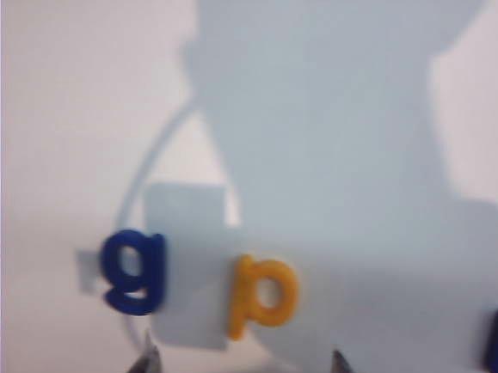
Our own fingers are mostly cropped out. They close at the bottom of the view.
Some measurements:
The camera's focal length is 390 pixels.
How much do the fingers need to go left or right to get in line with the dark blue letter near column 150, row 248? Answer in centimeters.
left: 3.8 cm
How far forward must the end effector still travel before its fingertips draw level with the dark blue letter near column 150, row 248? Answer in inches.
about 1.9 in
